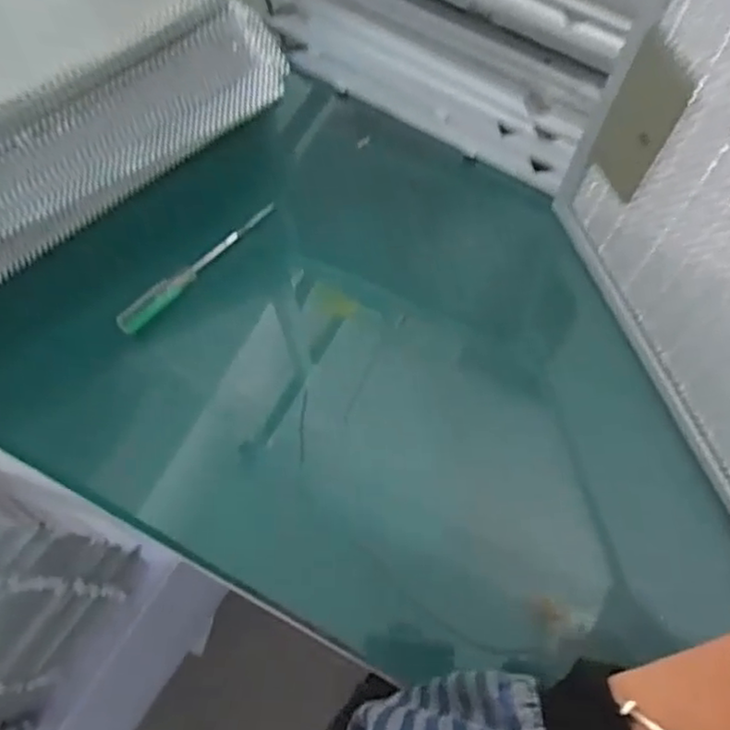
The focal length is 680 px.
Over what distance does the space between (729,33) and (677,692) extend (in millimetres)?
250

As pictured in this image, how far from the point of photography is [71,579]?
0.673 meters

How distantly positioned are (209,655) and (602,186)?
1.124 meters

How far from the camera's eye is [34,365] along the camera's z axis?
59.6 centimetres

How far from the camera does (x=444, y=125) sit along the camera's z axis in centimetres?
48.2

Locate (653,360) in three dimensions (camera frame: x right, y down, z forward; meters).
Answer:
(0.169, -0.002, 0.399)

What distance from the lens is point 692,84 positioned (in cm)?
30.4

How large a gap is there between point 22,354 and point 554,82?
476mm

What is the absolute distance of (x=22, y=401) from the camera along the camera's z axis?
1.901ft

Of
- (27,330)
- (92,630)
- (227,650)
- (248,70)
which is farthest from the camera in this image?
(227,650)

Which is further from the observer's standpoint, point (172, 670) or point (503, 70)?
point (172, 670)

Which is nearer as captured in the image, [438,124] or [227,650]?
[438,124]

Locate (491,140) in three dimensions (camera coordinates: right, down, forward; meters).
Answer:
(0.087, -0.154, 0.469)

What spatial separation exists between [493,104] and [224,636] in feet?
3.620

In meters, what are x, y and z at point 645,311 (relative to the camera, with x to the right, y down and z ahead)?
(0.165, -0.031, 0.400)

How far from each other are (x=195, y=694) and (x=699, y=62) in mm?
1262

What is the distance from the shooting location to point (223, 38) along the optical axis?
0.405 metres

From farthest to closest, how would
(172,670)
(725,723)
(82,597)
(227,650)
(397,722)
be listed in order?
(227,650) → (172,670) → (82,597) → (397,722) → (725,723)

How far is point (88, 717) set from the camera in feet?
2.934

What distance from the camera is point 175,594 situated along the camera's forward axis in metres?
0.945

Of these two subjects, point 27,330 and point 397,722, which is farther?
point 27,330

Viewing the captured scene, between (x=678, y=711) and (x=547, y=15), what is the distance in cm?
42.4

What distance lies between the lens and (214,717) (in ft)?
4.163
